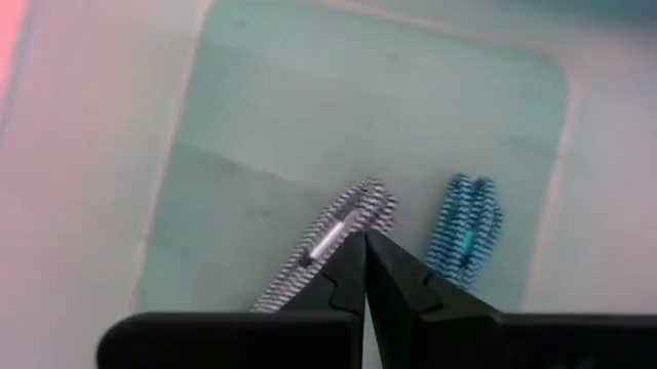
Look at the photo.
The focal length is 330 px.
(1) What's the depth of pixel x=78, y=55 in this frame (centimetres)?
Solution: 14.4 centimetres
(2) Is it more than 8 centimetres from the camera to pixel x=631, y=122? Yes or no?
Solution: yes
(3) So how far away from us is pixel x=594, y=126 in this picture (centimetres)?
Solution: 13.5 centimetres
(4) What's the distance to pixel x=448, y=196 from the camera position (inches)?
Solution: 5.3 inches
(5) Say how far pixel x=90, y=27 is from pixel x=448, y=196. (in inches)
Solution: 6.7 inches
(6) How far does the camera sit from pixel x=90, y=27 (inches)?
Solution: 5.7 inches
